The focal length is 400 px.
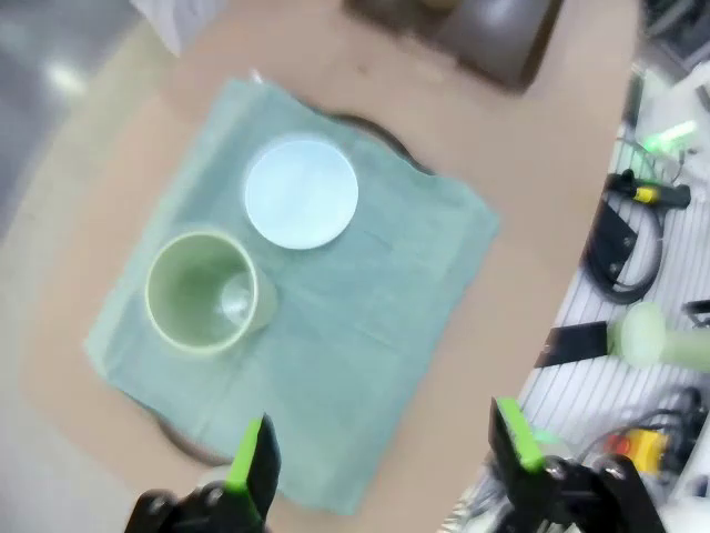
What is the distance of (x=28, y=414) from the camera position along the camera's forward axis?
2.920 ft

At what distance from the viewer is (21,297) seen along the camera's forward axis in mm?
1184

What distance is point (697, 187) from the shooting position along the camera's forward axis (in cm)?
63.4

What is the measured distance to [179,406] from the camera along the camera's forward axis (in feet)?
1.335

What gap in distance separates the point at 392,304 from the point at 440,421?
5.81 inches

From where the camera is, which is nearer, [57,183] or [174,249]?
[174,249]

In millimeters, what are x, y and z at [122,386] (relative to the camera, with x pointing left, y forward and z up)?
(262, 391, -128)

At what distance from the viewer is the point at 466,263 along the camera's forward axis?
1.434ft

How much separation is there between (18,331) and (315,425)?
1.484 metres

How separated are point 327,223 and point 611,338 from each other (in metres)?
0.524

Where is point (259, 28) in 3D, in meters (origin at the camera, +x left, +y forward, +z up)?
(0.130, 0.468, 0.333)

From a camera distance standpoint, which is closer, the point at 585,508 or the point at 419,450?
the point at 585,508

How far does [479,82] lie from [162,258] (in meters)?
0.441

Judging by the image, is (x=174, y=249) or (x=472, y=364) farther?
(x=472, y=364)

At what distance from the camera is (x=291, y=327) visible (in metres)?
0.427

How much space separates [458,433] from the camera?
432mm

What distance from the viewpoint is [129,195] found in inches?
17.21
